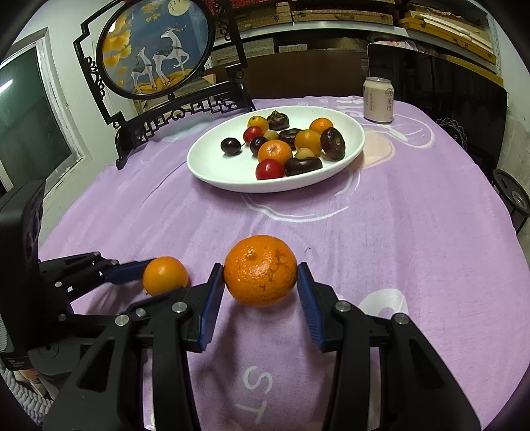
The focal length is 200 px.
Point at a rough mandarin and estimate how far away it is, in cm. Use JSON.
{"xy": [260, 270], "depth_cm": 10.7}
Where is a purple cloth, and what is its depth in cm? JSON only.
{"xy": [397, 232], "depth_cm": 15.6}
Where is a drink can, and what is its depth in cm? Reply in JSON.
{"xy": [378, 99], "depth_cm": 29.3}
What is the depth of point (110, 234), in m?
0.241
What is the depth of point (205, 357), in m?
0.118
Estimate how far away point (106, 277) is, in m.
0.131
